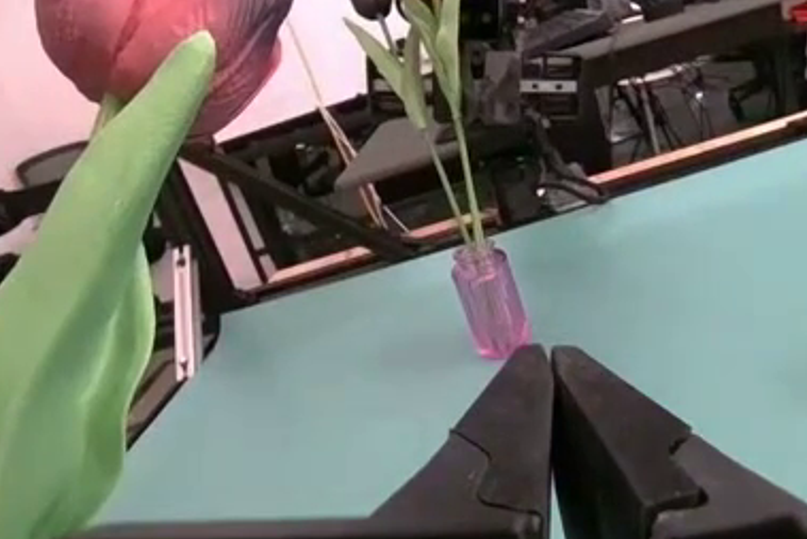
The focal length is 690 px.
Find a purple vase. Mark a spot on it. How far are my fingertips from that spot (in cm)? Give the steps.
Where the fingertips would meet: pixel (562, 373), depth ~ 10.9 cm
Purple vase: pixel (484, 278), depth ~ 51.3 cm
Ahead = object depth - fingertip depth = 51.3 - 10.9 = 40.4 cm
Right of the fingertips ~ -1.9 cm
Down from the fingertips ~ -0.2 cm
Straight-line distance = sqrt(ahead**2 + right**2 + down**2) = sqrt(40.4**2 + (-1.9)**2 + (-0.2)**2) = 40.4 cm
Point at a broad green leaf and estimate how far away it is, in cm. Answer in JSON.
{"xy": [67, 322], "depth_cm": 10.2}
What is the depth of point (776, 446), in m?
0.35
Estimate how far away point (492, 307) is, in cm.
51.8
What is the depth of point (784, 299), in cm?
48.4
